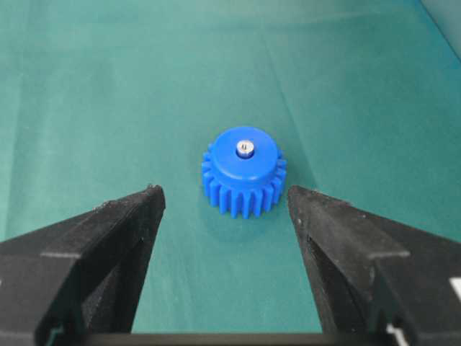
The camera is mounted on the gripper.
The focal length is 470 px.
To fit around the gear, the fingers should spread 6.2 cm.
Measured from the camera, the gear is 33.0 cm away.
